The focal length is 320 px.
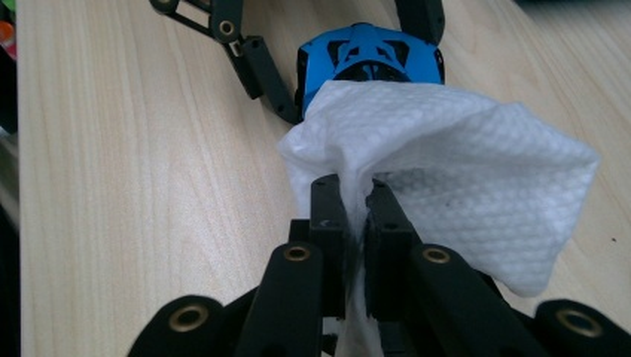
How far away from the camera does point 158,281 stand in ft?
0.439

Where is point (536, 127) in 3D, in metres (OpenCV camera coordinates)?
(0.061, -0.014, 0.089)

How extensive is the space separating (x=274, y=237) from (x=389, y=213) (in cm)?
7.6

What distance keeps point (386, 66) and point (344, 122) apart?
0.218 ft

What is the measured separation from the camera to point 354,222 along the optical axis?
0.087 meters

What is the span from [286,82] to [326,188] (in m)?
0.097

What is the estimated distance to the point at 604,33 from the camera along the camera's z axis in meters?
0.184

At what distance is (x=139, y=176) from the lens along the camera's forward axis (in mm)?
150

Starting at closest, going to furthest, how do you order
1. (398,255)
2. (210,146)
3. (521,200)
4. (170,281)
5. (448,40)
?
(398,255) → (521,200) → (170,281) → (210,146) → (448,40)

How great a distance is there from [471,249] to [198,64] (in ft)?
0.514

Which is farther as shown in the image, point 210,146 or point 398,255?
point 210,146

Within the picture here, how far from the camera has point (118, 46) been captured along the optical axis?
177mm

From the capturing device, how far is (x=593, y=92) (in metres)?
0.170

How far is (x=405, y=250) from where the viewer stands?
2.75 inches

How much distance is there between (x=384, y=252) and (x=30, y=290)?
0.487 ft

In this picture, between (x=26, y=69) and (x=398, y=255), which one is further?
(x=26, y=69)

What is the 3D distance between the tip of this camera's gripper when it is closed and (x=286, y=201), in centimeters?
4.1

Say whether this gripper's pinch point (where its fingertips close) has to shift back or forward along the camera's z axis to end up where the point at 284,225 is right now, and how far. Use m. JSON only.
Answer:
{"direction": "forward", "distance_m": 0.030}

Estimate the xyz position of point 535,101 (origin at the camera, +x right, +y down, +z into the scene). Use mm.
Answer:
(115, -40, 167)

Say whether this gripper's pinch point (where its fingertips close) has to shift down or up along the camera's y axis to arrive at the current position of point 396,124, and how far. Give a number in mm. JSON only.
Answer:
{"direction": "up", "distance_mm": 21}

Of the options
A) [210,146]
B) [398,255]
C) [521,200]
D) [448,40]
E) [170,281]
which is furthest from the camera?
[448,40]

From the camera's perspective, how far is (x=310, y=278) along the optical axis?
0.060 m

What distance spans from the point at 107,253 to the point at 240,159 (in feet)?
0.227

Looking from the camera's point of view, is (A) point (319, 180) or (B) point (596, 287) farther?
(B) point (596, 287)

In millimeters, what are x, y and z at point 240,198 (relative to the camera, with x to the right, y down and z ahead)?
(-34, 9, 147)

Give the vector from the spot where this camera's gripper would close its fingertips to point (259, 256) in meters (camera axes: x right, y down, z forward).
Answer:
(-0.032, 0.027, 0.026)

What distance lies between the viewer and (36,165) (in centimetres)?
15.1
